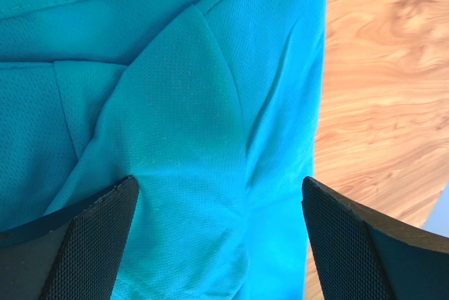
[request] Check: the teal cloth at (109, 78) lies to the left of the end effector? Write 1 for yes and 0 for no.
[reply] 1
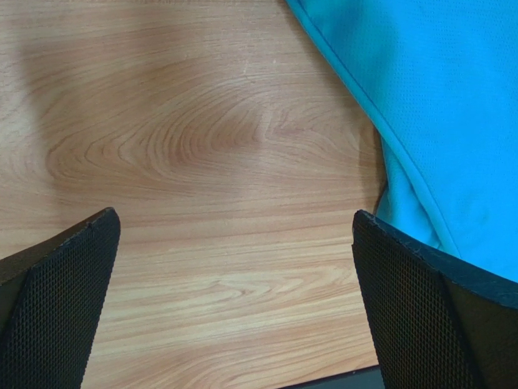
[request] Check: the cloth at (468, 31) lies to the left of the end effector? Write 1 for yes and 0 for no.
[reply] 0
